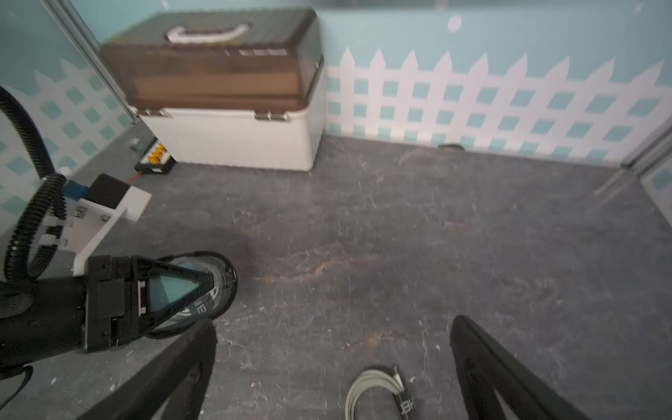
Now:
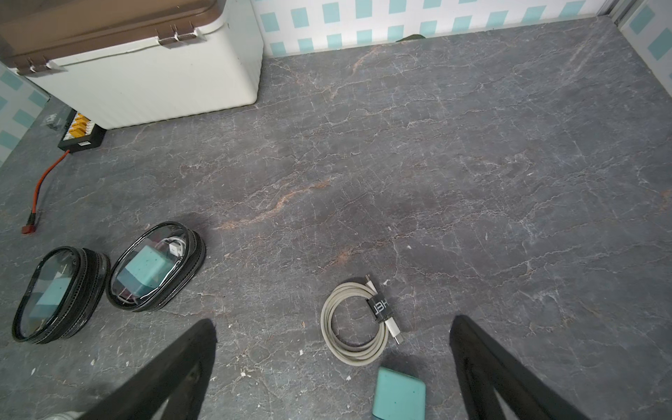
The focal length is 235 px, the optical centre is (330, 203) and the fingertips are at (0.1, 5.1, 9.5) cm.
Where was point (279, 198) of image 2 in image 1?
[319, 265]
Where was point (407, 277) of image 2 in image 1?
[434, 380]
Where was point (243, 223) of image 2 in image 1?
[281, 279]
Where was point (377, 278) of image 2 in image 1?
[404, 373]
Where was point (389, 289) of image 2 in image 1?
[415, 389]
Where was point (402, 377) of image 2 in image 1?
out of view
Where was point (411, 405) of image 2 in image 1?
out of view
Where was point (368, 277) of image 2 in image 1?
[396, 369]
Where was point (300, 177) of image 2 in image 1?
[341, 249]
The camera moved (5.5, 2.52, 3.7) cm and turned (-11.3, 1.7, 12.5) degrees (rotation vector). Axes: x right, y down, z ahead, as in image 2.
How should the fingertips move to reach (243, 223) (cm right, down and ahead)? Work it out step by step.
In image 1: (281, 279)
Lens distortion: small
Corrected for the turn = (281, 279) rotated by (11.3, -1.7, -12.5) degrees = (288, 240)
Shift in x = 288 - 243 = 45 px
Pixels from centre = 288 - 330 = -42 px
Depth = (focal length * move right - pixels from centre * move ahead) / shift = (235 * 5.5 - (-42) * 3.7) / 45 = (1292.5 - (-155.4)) / 45 = 1447.9 / 45 = 32.2 cm
Right of the camera ≈ -11.9 cm
Down from the camera ≈ 2.4 cm
From the fingertips = (right, down, depth) - fingertips = (-11.9, 2.4, 32.2) - (0.1, 5.1, 9.5) = (-12.0, -2.7, 22.7) cm
Between the fingers? no
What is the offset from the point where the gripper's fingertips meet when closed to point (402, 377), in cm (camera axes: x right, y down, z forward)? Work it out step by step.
In image 1: out of view, so can't triangulate
Estimated depth ≈ 20.7 cm
Right of the camera ≈ 6.4 cm
Down from the camera ≈ 14.3 cm
From the fingertips = (right, down, depth) - fingertips = (6.4, 14.3, 20.7) - (0.1, 5.1, 9.5) = (6.3, 9.2, 11.2) cm
Between the fingers? no
